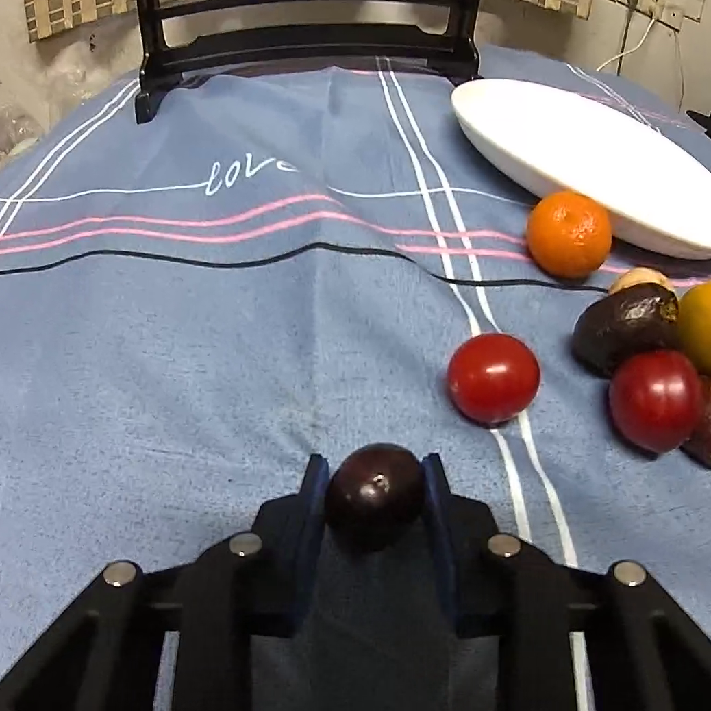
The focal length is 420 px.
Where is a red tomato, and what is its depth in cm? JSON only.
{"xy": [492, 377], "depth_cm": 13.3}
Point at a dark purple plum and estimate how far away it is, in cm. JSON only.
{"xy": [374, 503], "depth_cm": 10.2}
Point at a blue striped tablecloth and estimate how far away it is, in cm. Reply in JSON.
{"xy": [133, 333], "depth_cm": 15.8}
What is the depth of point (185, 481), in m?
0.125
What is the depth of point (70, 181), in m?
0.232
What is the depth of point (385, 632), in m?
0.101
